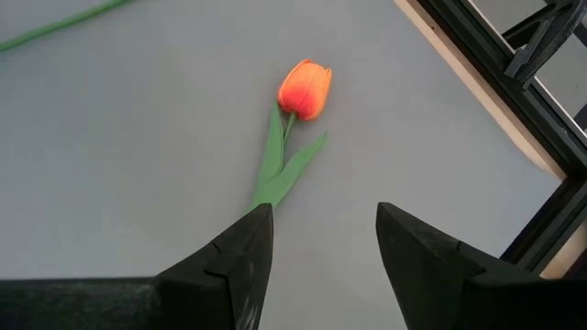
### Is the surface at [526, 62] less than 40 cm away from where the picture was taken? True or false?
True

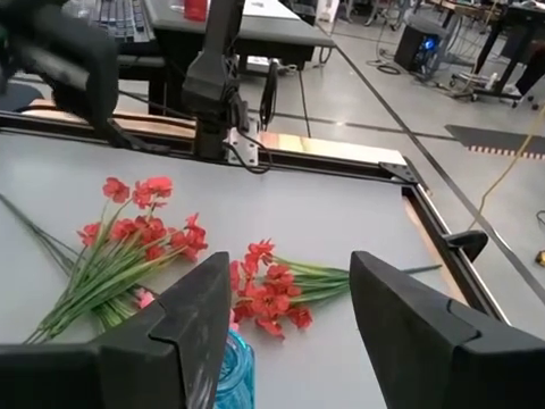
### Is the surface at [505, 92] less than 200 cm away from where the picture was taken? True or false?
False

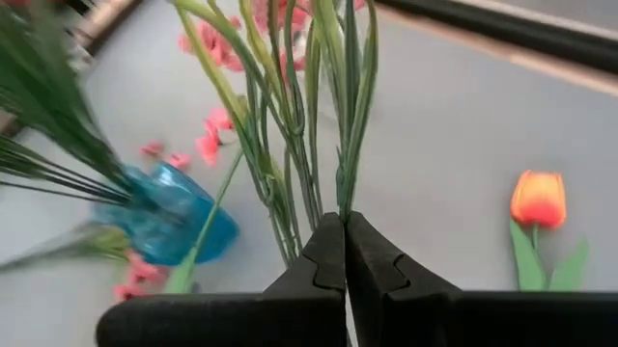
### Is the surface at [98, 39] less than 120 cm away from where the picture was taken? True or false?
True

